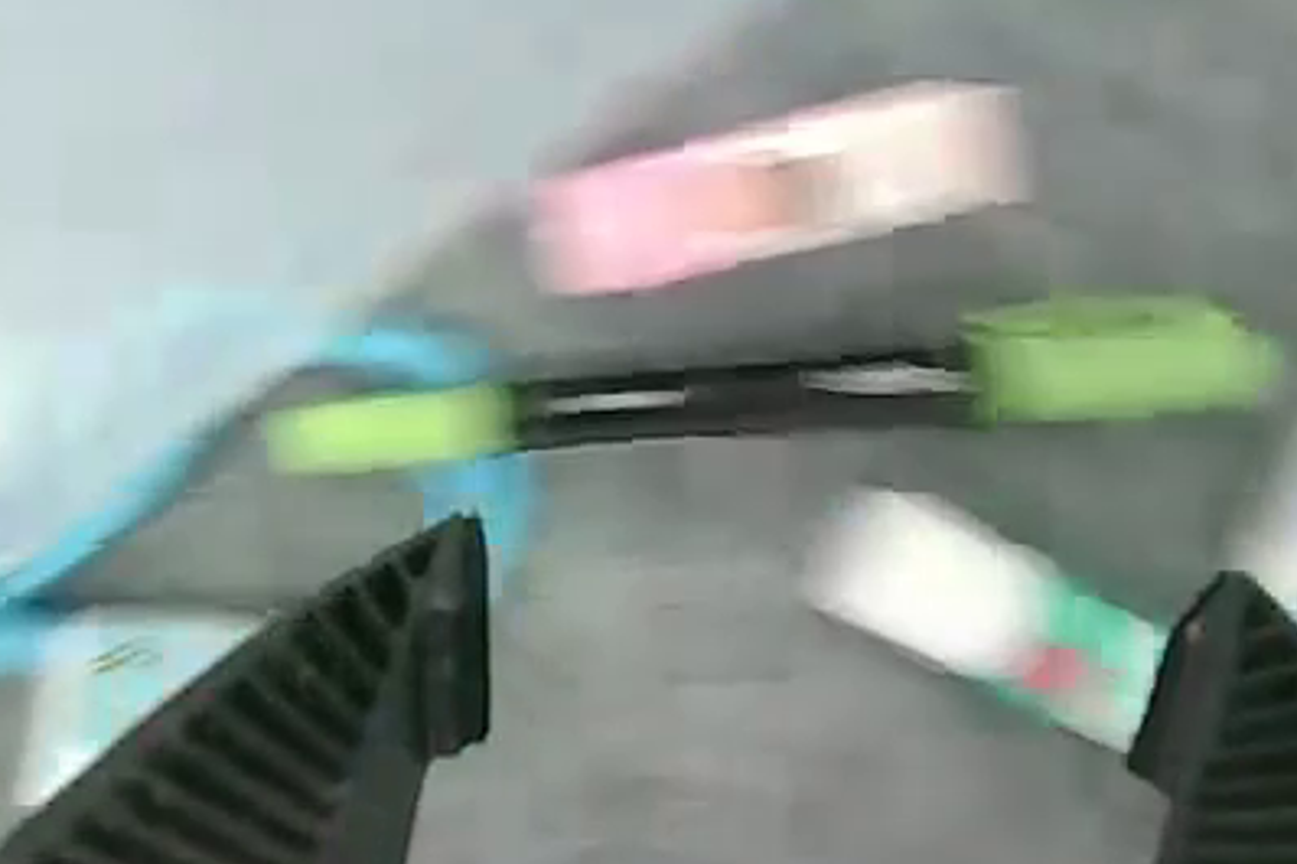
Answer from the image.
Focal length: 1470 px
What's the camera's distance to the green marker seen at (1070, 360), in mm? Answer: around 207 mm
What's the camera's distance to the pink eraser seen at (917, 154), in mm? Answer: around 197 mm
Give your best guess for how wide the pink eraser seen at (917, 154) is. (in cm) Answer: around 1.7 cm
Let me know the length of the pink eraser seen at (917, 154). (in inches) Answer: around 2.8 in
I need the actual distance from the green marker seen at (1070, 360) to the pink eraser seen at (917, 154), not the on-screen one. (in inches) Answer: around 1.5 in
